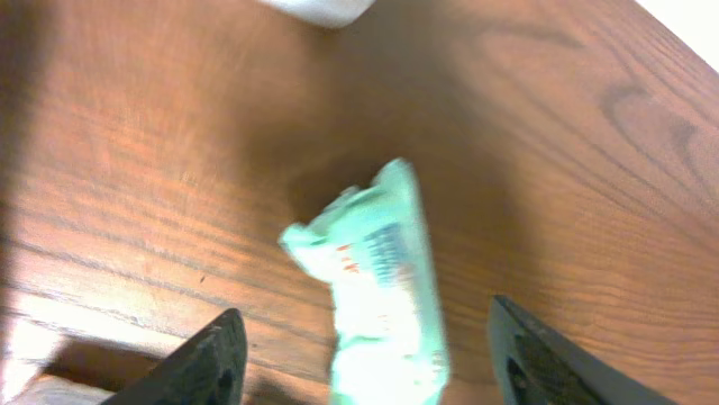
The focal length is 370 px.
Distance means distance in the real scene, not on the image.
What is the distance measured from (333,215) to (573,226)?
0.626ft

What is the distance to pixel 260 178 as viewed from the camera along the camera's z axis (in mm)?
173

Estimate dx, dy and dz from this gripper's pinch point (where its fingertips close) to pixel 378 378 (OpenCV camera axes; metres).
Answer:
(0.010, 0.045, 0.068)

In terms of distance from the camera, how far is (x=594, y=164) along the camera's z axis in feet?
0.870

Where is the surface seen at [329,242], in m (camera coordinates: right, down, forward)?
(-0.011, 0.017, 0.152)

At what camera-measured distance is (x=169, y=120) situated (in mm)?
158

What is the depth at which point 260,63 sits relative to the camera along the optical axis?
174mm

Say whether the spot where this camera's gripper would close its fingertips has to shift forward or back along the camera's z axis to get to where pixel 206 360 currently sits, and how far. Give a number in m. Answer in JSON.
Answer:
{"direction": "back", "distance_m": 0.022}

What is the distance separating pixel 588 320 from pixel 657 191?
0.127m

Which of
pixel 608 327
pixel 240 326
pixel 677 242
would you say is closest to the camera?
pixel 240 326

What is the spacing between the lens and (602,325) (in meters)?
0.265

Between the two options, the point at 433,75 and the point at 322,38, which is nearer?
the point at 322,38

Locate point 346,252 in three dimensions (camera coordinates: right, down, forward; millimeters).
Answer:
(-4, 22, 153)

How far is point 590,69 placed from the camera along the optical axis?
0.265 meters

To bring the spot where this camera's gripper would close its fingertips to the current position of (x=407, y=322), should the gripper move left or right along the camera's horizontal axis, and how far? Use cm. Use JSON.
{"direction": "right", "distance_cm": 2.2}

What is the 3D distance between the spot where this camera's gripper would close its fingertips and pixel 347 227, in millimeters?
62

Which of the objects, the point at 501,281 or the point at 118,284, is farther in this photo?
the point at 501,281

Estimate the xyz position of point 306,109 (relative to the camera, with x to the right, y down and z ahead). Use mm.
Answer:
(-25, -46, 182)

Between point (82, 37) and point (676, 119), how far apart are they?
0.415 metres

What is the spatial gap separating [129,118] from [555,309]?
273 millimetres

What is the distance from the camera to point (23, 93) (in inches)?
5.48

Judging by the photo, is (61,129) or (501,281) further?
(501,281)

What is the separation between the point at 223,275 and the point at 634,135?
31.5 cm

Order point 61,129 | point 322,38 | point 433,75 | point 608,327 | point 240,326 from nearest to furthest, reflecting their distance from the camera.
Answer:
point 240,326 < point 61,129 < point 322,38 < point 433,75 < point 608,327

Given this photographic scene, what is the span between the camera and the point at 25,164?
13.9cm

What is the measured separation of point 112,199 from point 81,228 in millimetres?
16

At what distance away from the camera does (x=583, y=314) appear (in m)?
0.258
